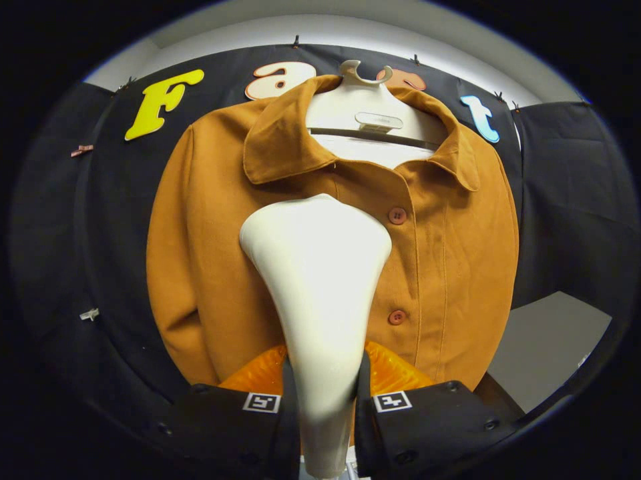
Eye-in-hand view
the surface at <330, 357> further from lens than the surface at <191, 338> no
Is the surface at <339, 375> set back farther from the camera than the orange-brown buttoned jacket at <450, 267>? no
